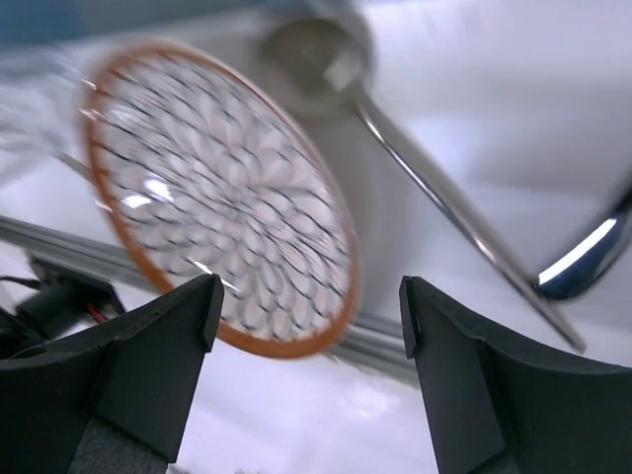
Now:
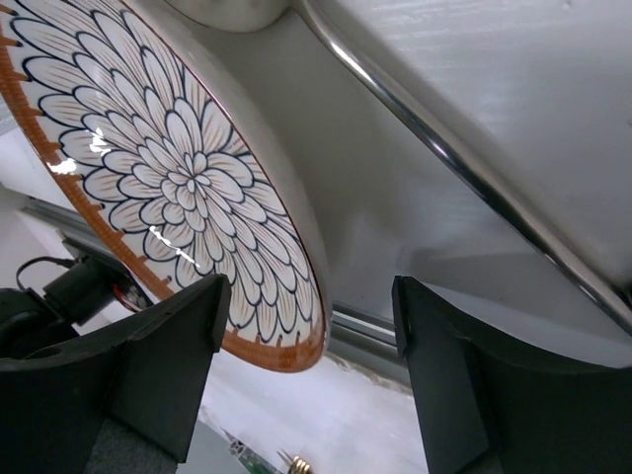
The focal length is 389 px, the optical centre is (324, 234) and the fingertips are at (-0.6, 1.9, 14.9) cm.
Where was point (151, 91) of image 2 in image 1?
[220, 142]
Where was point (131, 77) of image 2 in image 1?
[205, 131]
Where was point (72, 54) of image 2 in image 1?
[158, 111]
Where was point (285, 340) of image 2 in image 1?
[301, 335]
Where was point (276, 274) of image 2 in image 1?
[294, 282]
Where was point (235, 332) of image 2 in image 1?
[248, 332]
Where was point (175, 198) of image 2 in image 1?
[208, 222]
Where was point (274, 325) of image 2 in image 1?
[288, 324]
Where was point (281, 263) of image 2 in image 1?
[300, 273]
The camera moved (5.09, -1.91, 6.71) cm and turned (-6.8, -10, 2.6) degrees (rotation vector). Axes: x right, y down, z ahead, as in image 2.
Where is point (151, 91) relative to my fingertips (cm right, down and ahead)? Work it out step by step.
Match in image 1: (220, 142)
Lens distortion: small
Corrected for the turn = (220, 142) rotated by (6.8, 10, -2.6) degrees = (283, 99)
Disparity in x = 283 - 151 = 132 px
Pixels from centre = 283 - 324 = -41 px
Depth = (focal length * move right - pixels from centre * move ahead) / disparity = (389 * 5.09 - (-41) * 6.71) / 132 = (1980.01 - (-275.11)) / 132 = 2255.12 / 132 = 17.1 cm
Right of the camera = (x - centre x) * depth / focal length = (151 - 324) * 17.1 / 389 = -7.6 cm
Down from the camera = (y - centre y) * depth / focal length = (91 - 234) * 17.1 / 389 = -6.3 cm
From the fingertips = (right, down, depth) - fingertips = (-7.6, -6.3, 17.1) - (-0.6, 1.9, 14.9) = (-7.0, -8.2, 2.2) cm
Between the fingers? no
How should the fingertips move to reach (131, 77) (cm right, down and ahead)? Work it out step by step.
Match in image 1: (205, 131)
Lens distortion: small
Corrected for the turn = (205, 131) rotated by (6.8, 10, -2.6) degrees = (268, 89)
Disparity in x = 268 - 131 = 137 px
Pixels from centre = 268 - 324 = -56 px
Depth = (focal length * move right - pixels from centre * move ahead) / disparity = (389 * 5.09 - (-56) * 6.71) / 137 = (1980.01 - (-375.76)) / 137 = 2355.77 / 137 = 17.2 cm
Right of the camera = (x - centre x) * depth / focal length = (131 - 324) * 17.2 / 389 = -8.5 cm
Down from the camera = (y - centre y) * depth / focal length = (77 - 234) * 17.2 / 389 = -6.9 cm
From the fingertips = (right, down, depth) - fingertips = (-8.5, -6.9, 17.2) - (-0.6, 1.9, 14.9) = (-7.9, -8.8, 2.3) cm
Between the fingers? no
